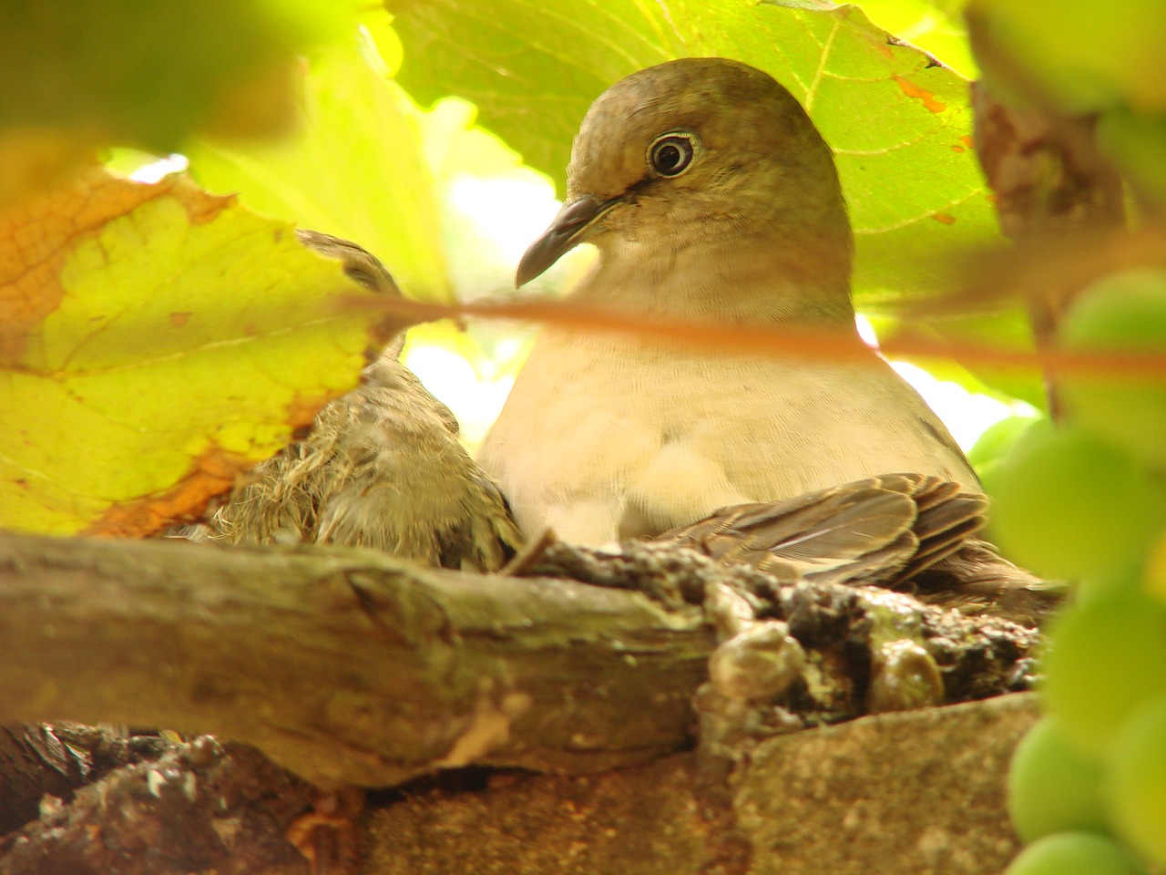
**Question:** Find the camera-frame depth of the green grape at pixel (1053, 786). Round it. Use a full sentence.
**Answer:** The green grape at pixel (1053, 786) is at a depth of 23 centimetres.

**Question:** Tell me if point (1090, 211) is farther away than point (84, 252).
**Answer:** Nope

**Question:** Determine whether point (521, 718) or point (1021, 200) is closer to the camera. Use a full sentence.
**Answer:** Looking at point (521, 718) and point (1021, 200), what sits nearer the lens is point (1021, 200).

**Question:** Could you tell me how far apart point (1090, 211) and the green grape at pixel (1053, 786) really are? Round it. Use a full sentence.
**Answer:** The Euclidean distance from point (1090, 211) to the green grape at pixel (1053, 786) measures 7 centimetres.

